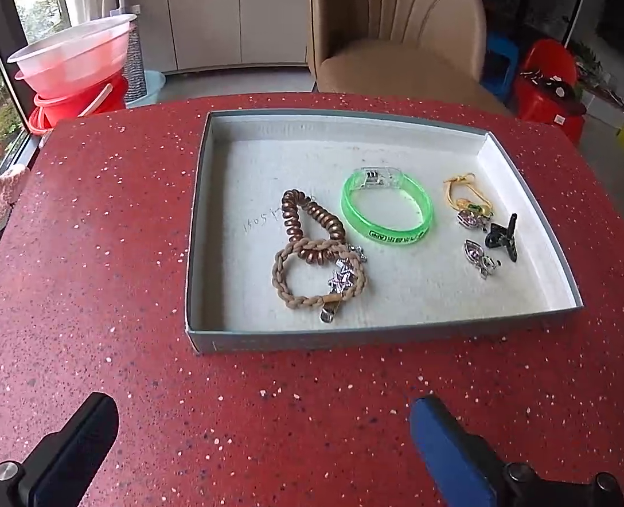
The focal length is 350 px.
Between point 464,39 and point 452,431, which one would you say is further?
point 464,39

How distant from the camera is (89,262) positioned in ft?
0.746

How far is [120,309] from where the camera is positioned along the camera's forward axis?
210 millimetres

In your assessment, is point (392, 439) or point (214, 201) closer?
point (392, 439)

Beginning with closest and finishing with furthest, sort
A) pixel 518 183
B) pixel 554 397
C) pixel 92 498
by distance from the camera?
1. pixel 92 498
2. pixel 554 397
3. pixel 518 183

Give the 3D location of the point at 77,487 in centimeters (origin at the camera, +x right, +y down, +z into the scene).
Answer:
(-5.9, 6.0, 6.1)

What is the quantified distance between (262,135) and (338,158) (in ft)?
0.239

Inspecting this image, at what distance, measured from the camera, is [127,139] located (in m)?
0.317

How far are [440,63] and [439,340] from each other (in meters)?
0.899

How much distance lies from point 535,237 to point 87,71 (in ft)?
3.259

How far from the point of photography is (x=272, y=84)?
146.4cm

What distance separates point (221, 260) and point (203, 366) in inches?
2.96

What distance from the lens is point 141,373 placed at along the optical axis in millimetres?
188

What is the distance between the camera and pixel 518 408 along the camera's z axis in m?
0.203

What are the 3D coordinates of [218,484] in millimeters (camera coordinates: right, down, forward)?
(-48, 125, 157)

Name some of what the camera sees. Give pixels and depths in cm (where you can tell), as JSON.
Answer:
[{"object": "braided cord bracelet", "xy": [319, 276]}, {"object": "speckled red table", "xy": [123, 258], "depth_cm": 23.4}, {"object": "coppery spiral hair tie", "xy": [312, 224]}, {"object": "shallow grey tray", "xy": [375, 336], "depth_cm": 19.6}, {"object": "translucent green bangle", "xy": [387, 213]}]

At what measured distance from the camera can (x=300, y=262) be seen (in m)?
0.244

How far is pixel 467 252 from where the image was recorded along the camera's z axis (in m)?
0.264
